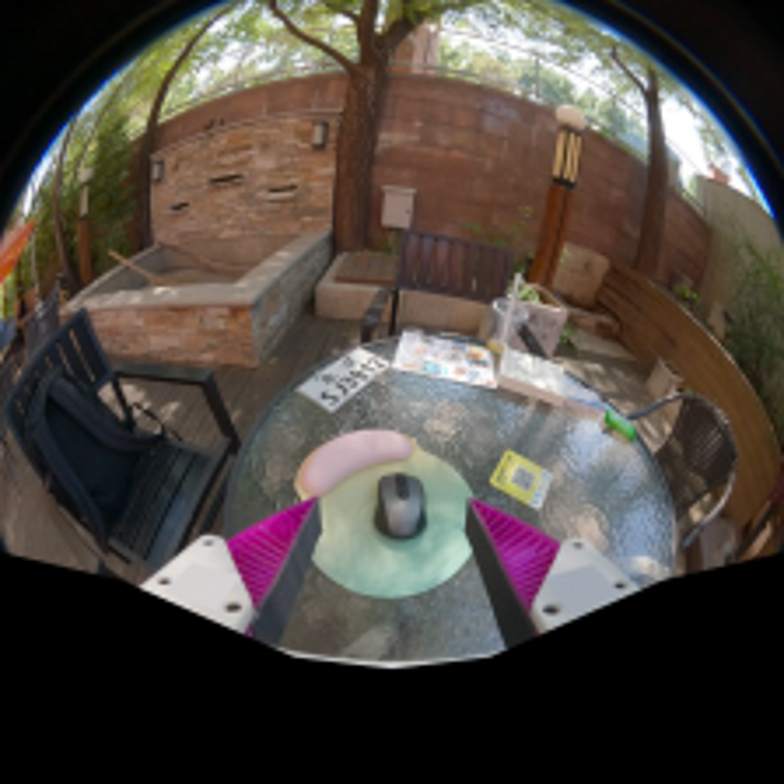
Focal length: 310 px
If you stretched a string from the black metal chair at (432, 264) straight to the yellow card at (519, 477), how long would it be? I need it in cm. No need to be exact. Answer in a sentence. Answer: A straight line from the black metal chair at (432, 264) to the yellow card at (519, 477) would be 101 cm long.
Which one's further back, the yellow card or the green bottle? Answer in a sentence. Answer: Given the yellow card and the green bottle, the farther one from the lens is the green bottle.
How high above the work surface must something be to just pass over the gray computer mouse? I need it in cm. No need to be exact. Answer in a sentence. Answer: Measured up from the work surface, the highest point of the gray computer mouse is at 3 cm.
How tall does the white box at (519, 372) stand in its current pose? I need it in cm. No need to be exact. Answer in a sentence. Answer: The white box at (519, 372) stands 3 cm high.
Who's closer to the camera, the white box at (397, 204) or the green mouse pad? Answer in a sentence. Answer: Of the white box at (397, 204) and the green mouse pad, the one in front from the camera's view is the green mouse pad.
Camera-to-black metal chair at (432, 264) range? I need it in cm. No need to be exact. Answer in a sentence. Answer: The range from the camera to the black metal chair at (432, 264) is 119 cm.
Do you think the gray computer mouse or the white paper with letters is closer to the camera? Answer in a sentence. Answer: Comparing the gray computer mouse with the white paper with letters, the nearer to the camera is the gray computer mouse.
